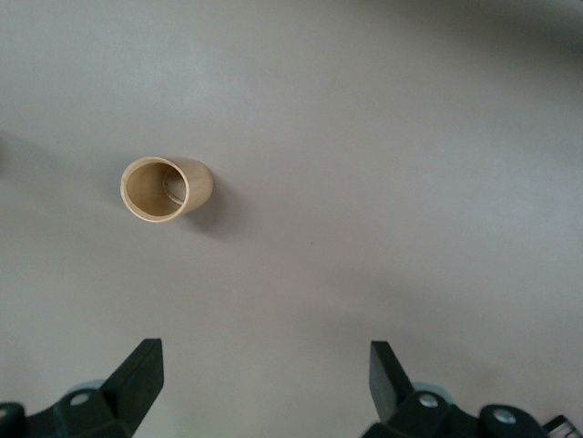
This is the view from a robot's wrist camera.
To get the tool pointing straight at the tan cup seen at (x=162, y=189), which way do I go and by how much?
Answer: left: 0.191 meters, up: 0.063 meters
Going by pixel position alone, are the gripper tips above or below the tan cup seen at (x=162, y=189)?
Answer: below
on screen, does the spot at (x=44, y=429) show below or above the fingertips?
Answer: below
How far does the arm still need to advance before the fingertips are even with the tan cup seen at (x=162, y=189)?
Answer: 0.397 meters
